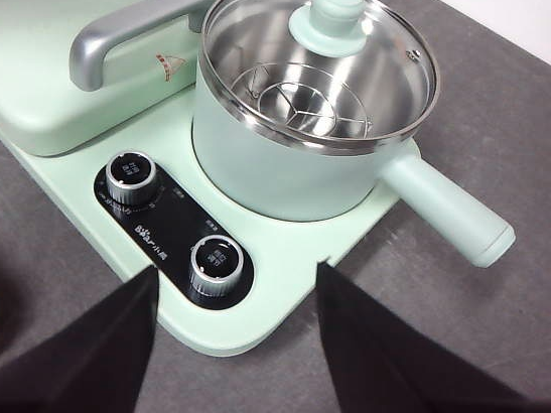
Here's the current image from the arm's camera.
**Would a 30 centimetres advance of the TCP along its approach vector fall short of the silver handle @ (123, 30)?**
nope

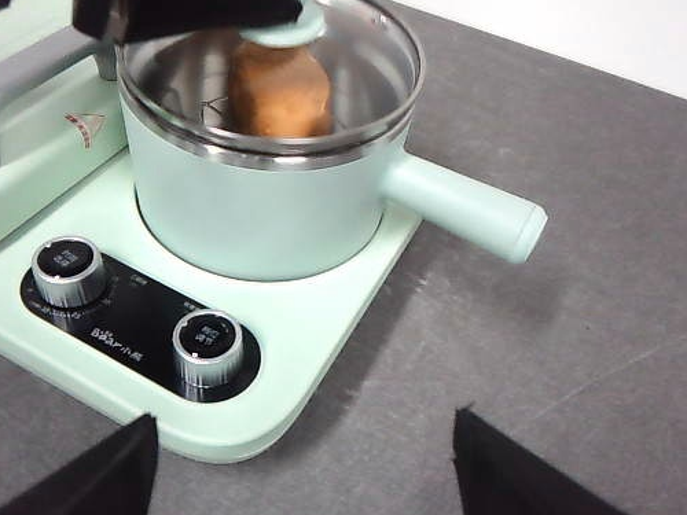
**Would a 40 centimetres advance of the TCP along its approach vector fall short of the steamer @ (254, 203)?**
nope

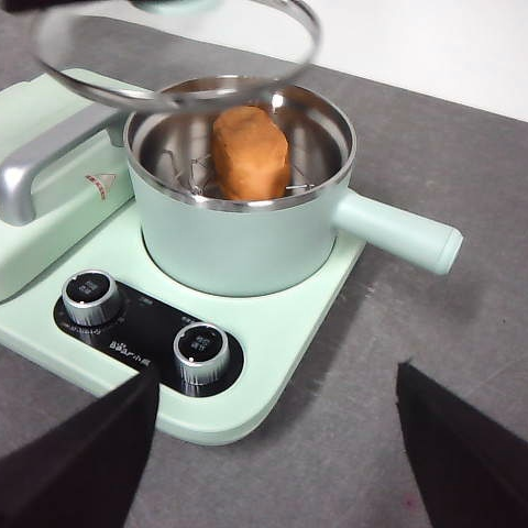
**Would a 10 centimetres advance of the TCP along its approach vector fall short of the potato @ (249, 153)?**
yep

